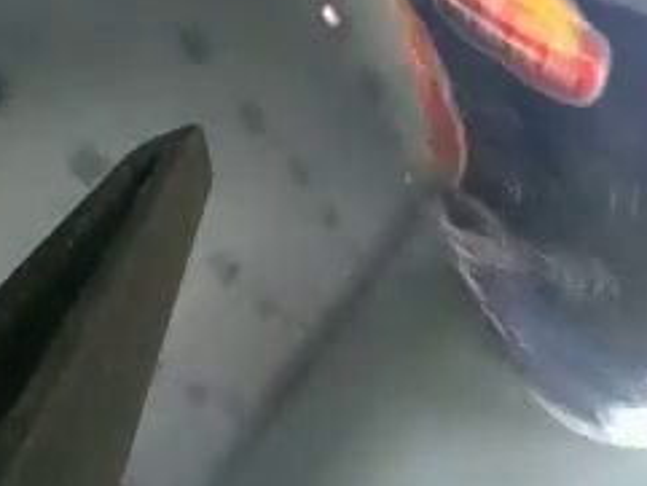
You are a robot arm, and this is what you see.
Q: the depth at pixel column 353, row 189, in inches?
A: 8.0 in
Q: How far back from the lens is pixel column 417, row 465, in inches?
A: 8.9 in
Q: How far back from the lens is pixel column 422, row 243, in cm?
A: 24.2 cm
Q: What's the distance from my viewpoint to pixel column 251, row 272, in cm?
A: 18.7 cm
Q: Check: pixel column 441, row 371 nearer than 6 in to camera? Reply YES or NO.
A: NO
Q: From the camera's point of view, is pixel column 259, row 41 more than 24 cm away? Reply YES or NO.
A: NO
